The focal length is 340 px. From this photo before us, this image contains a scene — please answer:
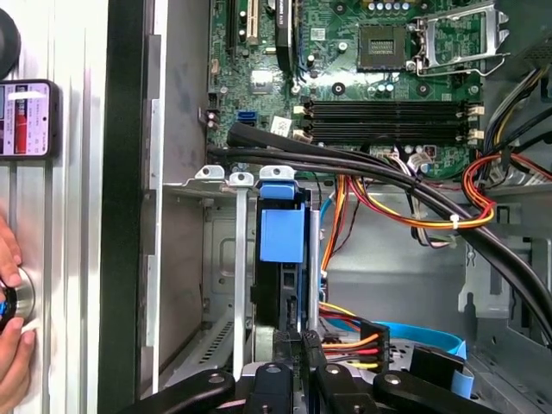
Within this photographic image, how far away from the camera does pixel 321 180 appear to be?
31.6cm

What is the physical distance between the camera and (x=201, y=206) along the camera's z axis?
1.045ft

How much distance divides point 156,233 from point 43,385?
1.008 ft

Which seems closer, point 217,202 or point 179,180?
point 179,180

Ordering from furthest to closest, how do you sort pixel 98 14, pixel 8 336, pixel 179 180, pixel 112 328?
pixel 98 14 → pixel 8 336 → pixel 179 180 → pixel 112 328

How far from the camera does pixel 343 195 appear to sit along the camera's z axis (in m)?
0.25

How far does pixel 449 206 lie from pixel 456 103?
4.61 inches

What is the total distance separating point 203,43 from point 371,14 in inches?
6.08

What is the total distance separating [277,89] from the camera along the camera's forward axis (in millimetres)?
312

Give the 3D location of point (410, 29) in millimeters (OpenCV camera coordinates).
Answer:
(120, -162, 302)

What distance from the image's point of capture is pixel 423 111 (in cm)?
29.7

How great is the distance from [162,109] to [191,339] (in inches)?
7.18

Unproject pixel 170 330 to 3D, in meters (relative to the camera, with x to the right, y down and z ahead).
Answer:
(-0.071, 0.081, 0.229)

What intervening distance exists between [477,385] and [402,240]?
0.13 m

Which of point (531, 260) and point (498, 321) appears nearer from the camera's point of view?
point (498, 321)

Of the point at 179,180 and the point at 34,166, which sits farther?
the point at 34,166

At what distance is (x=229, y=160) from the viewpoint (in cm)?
26.6

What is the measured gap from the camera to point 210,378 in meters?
0.11

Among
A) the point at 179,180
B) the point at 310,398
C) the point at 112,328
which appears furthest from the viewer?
the point at 179,180

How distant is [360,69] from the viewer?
306 mm

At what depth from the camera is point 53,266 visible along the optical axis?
0.35m

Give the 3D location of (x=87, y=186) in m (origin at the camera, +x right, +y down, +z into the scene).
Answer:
(-0.193, -0.025, 0.346)

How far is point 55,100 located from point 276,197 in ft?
0.98
